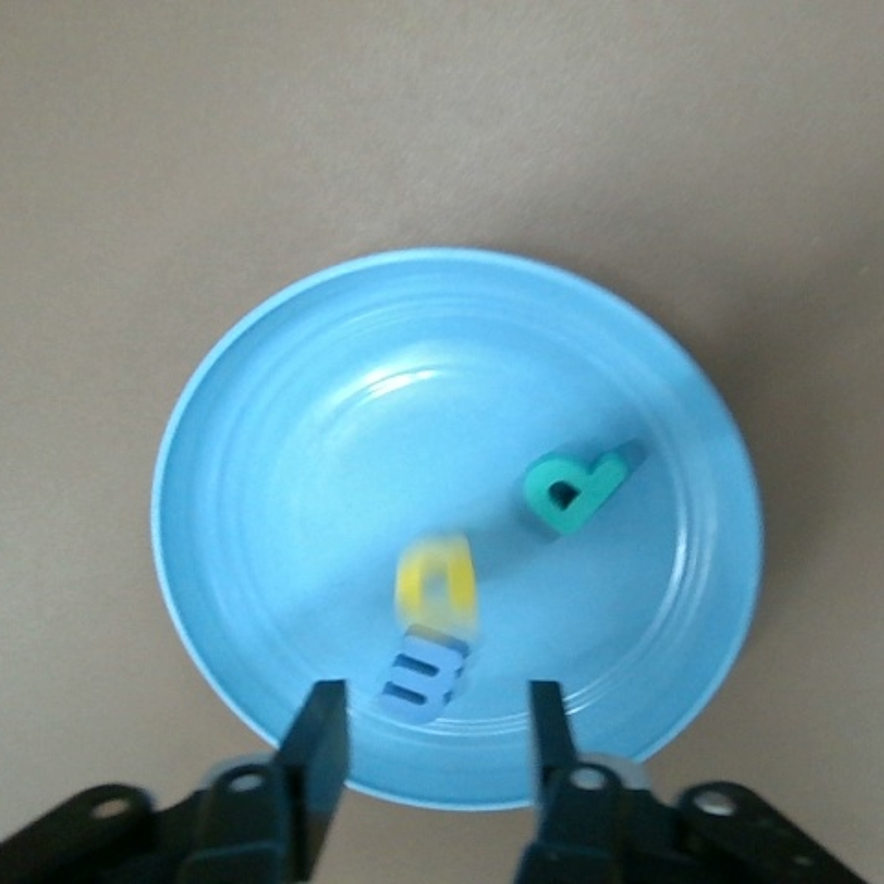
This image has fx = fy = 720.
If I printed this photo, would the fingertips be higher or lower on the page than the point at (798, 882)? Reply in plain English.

The fingertips are higher in the photo.

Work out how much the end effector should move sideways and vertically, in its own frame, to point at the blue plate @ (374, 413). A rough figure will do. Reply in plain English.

The alignment correction needed for the blue plate @ (374, 413) in the gripper's frame is 1 inch to the left and 3 inches up.

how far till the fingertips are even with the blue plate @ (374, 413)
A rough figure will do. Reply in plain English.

For the fingertips to be even with the blue plate @ (374, 413), the arm must advance 3 inches.

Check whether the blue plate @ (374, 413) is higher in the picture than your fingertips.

Yes.

